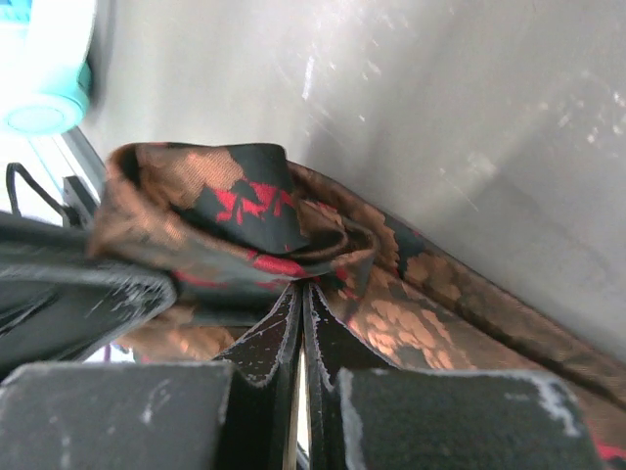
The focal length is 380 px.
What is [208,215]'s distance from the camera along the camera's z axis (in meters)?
0.121

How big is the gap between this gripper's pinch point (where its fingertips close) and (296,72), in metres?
0.085

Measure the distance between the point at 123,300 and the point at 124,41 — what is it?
18.6cm

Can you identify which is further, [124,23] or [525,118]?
[124,23]

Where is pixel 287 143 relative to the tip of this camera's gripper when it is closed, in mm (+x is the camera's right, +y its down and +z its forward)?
(-7, -60, 14)

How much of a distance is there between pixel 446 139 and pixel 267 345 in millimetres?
81

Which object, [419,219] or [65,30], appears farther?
[65,30]

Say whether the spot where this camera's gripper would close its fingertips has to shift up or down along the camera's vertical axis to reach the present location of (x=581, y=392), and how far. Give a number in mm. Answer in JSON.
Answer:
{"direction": "down", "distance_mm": 22}

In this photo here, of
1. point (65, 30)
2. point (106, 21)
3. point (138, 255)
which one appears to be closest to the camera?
point (138, 255)

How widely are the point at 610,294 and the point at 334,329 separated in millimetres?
74

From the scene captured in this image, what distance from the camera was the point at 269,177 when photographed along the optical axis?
0.120 metres

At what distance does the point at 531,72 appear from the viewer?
99mm

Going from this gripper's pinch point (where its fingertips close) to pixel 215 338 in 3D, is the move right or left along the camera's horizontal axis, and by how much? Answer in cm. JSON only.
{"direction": "left", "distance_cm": 3.3}

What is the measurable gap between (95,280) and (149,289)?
0.016m

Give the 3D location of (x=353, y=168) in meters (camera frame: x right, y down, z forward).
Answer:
(0.015, -0.026, 0.144)

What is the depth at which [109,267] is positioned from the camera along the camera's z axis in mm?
117

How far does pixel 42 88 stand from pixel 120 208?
180 millimetres

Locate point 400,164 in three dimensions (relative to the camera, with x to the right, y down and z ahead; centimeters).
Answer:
(3.0, -2.5, 13.1)

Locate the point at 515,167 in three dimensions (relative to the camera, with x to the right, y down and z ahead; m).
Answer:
(0.057, -0.020, 0.107)

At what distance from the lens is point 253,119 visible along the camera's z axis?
17.4cm

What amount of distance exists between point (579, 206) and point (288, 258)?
84mm

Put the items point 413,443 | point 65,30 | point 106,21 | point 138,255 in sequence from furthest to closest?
point 106,21 → point 65,30 → point 138,255 → point 413,443

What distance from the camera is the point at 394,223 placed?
134 millimetres

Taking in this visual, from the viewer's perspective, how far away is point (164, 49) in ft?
0.676

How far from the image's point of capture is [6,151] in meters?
0.481

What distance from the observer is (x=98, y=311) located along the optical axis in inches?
4.70

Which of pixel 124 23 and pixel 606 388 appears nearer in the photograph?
pixel 606 388
